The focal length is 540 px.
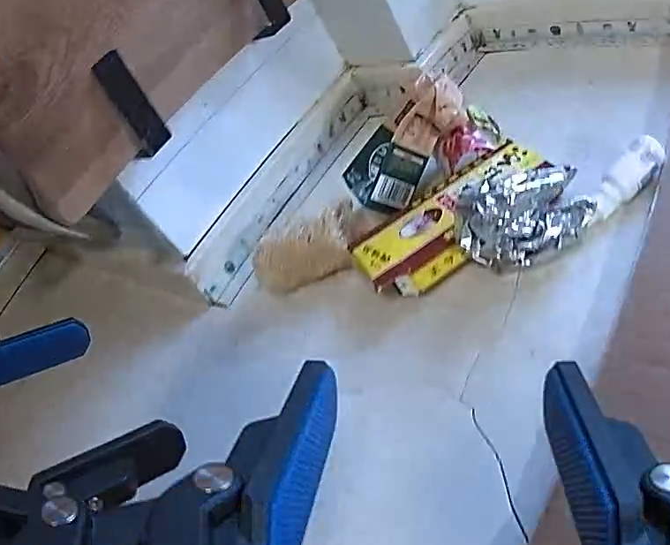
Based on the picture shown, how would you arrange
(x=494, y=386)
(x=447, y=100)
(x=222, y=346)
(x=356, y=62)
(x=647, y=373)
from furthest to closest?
1. (x=356, y=62)
2. (x=222, y=346)
3. (x=447, y=100)
4. (x=494, y=386)
5. (x=647, y=373)

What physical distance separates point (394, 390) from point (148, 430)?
181mm

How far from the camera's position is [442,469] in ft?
0.869

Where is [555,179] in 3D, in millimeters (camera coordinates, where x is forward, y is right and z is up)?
(287, 125, 53)

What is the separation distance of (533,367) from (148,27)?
0.326 m

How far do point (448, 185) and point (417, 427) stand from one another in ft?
0.551

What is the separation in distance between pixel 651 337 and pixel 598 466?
7.73 inches

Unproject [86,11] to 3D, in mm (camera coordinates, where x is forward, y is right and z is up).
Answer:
(281, -161, 153)

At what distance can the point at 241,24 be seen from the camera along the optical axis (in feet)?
1.327

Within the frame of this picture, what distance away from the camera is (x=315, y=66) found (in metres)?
0.511

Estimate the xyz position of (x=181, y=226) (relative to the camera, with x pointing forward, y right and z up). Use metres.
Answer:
(0.439, -0.129, 0.036)

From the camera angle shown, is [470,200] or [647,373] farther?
[470,200]

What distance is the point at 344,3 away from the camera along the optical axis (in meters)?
0.470

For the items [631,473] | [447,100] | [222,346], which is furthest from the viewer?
[222,346]

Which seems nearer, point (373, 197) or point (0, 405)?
point (373, 197)

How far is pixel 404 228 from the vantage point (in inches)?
13.94

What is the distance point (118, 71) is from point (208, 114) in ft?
0.409

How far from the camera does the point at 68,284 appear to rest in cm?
65.9

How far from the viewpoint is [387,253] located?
0.345m

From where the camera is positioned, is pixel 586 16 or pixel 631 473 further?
pixel 586 16

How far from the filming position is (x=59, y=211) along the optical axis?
0.334 meters

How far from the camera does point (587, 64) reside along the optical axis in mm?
418

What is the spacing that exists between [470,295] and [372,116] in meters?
0.269
